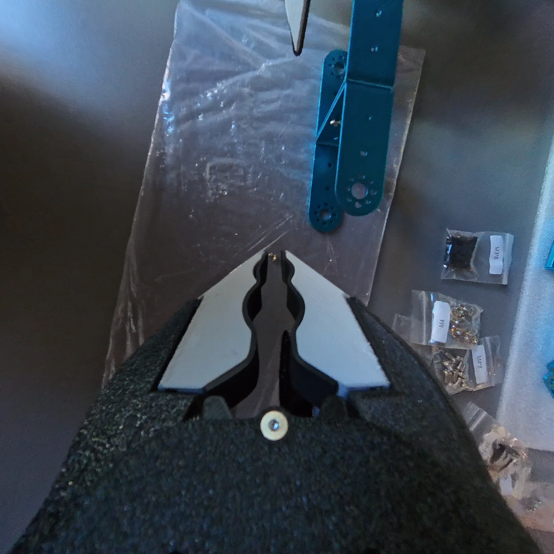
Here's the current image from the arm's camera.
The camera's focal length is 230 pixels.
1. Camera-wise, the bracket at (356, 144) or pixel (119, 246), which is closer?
The bracket at (356, 144).
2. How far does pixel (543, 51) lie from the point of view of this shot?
7.2in.
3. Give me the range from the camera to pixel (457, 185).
7.1in.
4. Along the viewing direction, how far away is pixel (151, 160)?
6.2in.
